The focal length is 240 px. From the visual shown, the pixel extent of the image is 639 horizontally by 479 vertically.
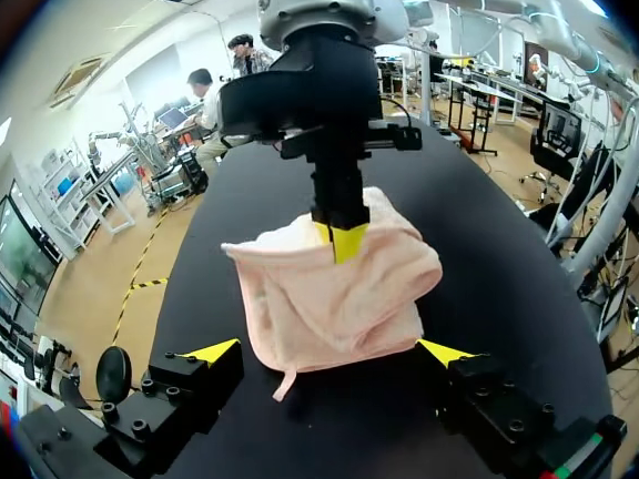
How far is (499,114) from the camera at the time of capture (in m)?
2.69

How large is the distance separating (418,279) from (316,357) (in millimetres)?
130

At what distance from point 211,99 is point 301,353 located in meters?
1.93

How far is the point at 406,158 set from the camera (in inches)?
20.02

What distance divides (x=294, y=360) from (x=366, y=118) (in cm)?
23.3

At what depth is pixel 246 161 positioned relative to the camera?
65.6 centimetres

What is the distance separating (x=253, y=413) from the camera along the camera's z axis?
0.670 feet

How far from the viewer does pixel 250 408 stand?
0.683 ft

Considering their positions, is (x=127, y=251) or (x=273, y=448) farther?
(x=127, y=251)

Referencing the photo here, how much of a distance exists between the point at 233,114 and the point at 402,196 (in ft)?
1.17

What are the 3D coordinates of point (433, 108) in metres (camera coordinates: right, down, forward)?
(1.736, -2.080, 2.929)

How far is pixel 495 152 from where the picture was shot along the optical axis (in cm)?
179.8

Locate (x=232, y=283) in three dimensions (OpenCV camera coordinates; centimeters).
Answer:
(-13.5, 6.6, 34.2)

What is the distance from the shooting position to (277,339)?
0.23 meters

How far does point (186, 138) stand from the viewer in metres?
2.59

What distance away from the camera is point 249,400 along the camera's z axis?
215 millimetres

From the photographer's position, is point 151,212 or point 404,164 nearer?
point 404,164

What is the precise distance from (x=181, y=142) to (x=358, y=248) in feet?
10.40

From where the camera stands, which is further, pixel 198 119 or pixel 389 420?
pixel 198 119

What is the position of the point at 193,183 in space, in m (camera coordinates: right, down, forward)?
(-1.293, -0.594, 2.129)

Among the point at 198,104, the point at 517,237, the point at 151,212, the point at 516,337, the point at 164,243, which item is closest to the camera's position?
the point at 516,337

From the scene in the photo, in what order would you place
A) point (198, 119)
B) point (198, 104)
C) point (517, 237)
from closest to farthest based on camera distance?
1. point (517, 237)
2. point (198, 119)
3. point (198, 104)

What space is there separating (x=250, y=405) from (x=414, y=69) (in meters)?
3.37
